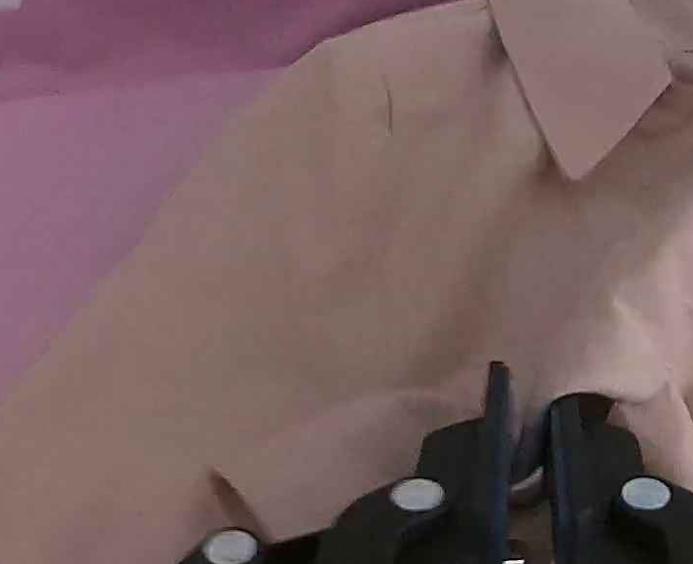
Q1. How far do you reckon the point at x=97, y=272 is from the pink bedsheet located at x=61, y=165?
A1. roughly 69 mm

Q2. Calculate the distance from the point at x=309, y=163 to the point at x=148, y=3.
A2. roughly 221 mm

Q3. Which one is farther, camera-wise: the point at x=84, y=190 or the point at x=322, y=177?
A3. the point at x=84, y=190

